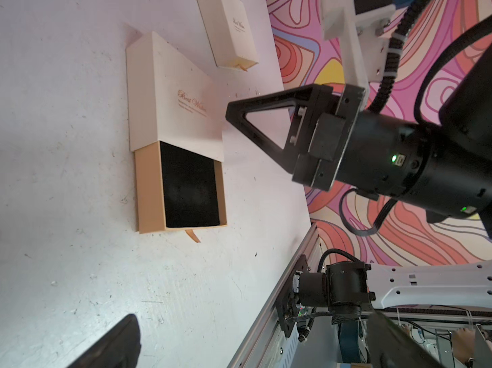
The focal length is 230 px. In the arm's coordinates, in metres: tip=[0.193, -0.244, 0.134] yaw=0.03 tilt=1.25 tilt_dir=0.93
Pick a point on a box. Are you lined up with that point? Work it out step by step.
Box: pixel (222, 13)
Where the gripper would land, going straight down: (87, 315)
Gap right in the picture ~ 0.072 m
Gap up in the picture ~ 0.351 m
Picture right, in the arm's axes = (cos(yaw), sin(yaw)) = (cos(0.03), sin(0.03)) = (1.000, 0.030)
Picture up, in the arm's axes = (-sin(yaw), cos(yaw)) = (-0.030, 1.000)
Move = gap right * picture right + gap up * picture up = 0.072 * (1.000, 0.030) + 0.351 * (-0.030, 1.000) = (0.061, 0.353) m
Target = tip + move = (0.193, -0.244) + (0.061, 0.353) = (0.254, 0.109) m
Length of the move = sqrt(0.061**2 + 0.353**2) = 0.358 m
Lined up (within 0.02 m)? 0.358 >= 0.02, so no
